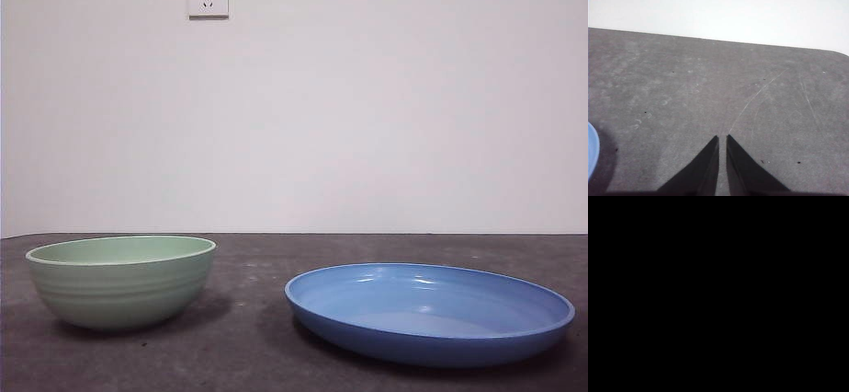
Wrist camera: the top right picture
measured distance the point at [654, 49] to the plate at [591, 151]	393mm.
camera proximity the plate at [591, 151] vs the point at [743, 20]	The plate at [591, 151].
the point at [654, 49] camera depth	553mm.
